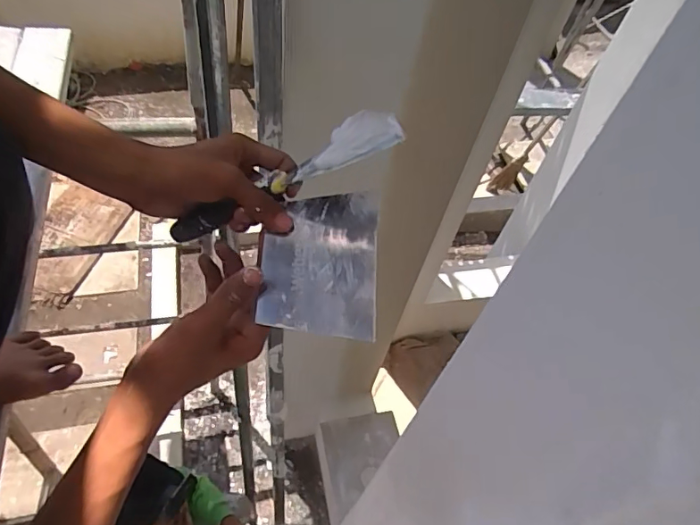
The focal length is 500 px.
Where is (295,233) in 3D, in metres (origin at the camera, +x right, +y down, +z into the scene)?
(-0.043, -0.023, 0.399)

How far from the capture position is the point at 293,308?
0.374 meters

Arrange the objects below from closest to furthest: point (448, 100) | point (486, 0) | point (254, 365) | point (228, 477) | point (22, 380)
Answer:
point (22, 380) < point (486, 0) < point (448, 100) < point (228, 477) < point (254, 365)

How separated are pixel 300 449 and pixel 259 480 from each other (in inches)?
8.00

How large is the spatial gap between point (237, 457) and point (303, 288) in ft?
6.221

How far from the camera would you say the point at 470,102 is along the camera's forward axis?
4.206ft

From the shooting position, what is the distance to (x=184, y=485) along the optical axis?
110.8cm

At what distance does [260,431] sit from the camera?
2.141 metres

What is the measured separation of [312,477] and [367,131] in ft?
6.264

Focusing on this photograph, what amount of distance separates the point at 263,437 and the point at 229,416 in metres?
0.173

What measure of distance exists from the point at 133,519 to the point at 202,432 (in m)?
1.028

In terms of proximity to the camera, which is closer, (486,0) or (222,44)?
(222,44)

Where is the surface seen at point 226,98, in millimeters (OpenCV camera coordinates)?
(-172, -227, 687)

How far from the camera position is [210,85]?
2.259ft

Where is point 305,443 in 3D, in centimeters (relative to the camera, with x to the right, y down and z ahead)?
(-18.6, 74.8, 207.9)

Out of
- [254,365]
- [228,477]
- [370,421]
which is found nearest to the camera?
[370,421]

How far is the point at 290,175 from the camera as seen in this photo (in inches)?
15.89

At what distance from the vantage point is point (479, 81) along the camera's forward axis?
1.237 meters

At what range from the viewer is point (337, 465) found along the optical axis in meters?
1.799

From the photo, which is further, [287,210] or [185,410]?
[185,410]

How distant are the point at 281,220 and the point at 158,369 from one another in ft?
0.465

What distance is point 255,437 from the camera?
2118mm

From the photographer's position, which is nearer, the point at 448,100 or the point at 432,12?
the point at 432,12
